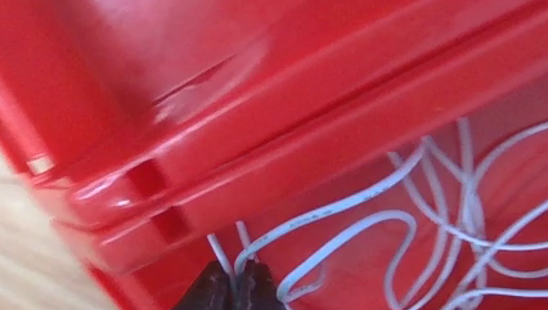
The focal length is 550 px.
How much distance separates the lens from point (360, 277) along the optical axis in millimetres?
191

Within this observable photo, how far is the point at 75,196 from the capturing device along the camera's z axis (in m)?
0.105

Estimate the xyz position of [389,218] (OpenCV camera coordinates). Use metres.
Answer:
(0.038, 0.021, 0.183)

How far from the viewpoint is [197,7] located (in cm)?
16.8

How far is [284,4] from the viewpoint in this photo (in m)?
0.166

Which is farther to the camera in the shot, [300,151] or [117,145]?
[117,145]

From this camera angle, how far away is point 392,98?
0.094 metres

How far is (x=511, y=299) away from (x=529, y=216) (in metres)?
0.031

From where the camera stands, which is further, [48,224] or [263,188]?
[48,224]

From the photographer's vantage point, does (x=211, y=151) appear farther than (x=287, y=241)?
No

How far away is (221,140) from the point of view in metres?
0.099

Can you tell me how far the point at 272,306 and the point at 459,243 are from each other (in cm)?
10.1

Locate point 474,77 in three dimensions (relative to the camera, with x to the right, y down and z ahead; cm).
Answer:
(3.2, -1.2, 9.2)

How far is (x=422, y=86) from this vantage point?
93 millimetres

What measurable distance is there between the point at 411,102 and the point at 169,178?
4.5 cm

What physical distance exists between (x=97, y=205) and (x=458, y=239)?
126mm

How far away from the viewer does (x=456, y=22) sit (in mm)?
91
